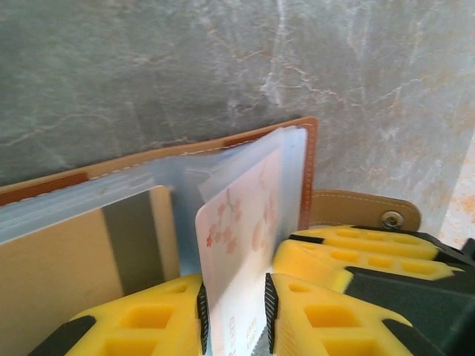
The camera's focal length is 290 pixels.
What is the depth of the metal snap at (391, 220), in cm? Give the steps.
True span ≈ 1.1 cm
Edges: (381, 220), (403, 220)
Span in the image = 403 − 381 = 22 px
Depth = focal length × true span / span in the image = 290 × 1.1 / 22 = 14.5 cm
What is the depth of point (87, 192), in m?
0.071
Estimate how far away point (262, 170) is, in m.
0.101
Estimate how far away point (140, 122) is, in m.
0.083
